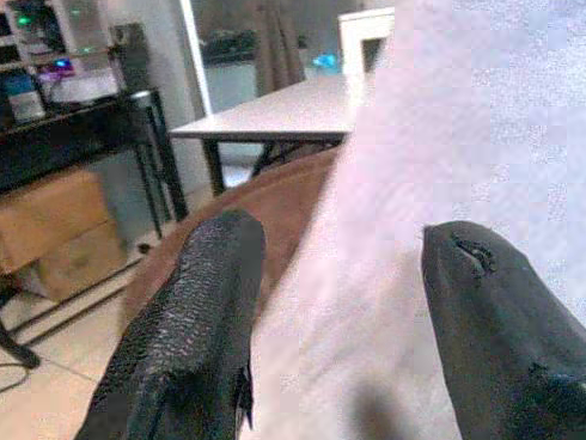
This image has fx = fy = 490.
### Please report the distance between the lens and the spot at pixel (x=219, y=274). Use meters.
0.073 metres

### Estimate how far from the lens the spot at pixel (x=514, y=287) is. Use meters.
0.071 metres

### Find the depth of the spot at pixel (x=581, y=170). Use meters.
0.113 metres

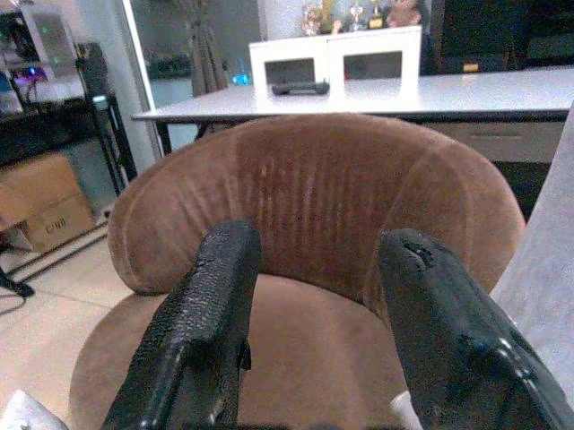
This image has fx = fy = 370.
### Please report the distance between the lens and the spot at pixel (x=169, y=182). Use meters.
0.818 metres

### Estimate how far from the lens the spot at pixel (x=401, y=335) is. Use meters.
0.083 metres

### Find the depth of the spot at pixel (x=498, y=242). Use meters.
0.483 metres

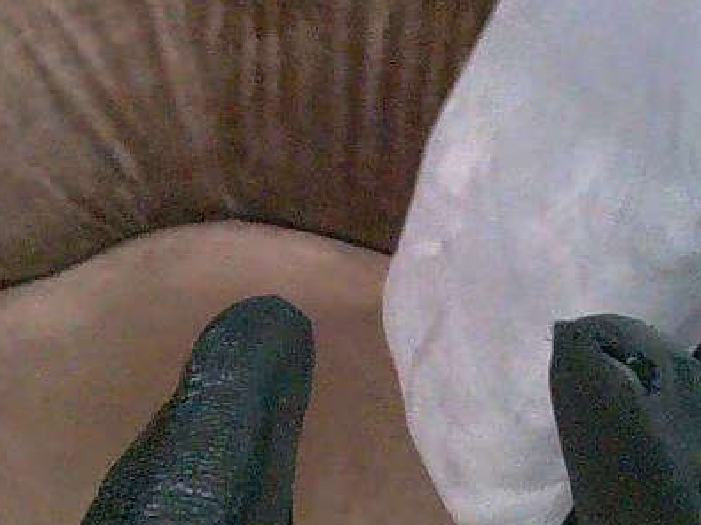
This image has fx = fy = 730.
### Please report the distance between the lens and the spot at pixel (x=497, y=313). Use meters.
0.391 metres

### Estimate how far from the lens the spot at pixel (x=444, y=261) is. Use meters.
0.447 metres

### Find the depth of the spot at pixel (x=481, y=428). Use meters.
0.406 metres

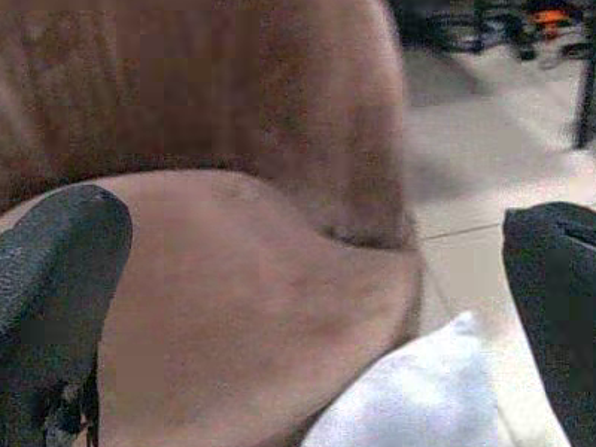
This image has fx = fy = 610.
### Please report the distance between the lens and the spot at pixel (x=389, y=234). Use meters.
0.731 metres

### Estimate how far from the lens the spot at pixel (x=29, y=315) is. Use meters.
0.064 metres

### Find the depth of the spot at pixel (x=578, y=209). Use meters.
0.093 metres

